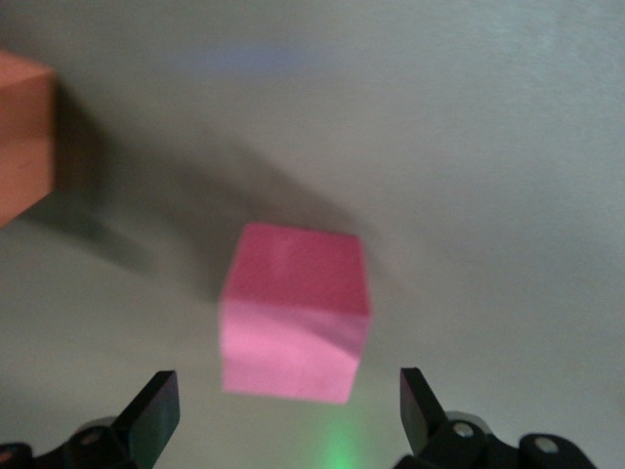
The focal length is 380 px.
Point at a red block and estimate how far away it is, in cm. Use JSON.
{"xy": [294, 308], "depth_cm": 14.8}
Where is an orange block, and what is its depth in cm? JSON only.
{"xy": [26, 82], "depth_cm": 14.6}
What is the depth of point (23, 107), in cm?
15.0
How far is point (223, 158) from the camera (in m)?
0.18
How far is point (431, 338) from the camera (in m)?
0.24
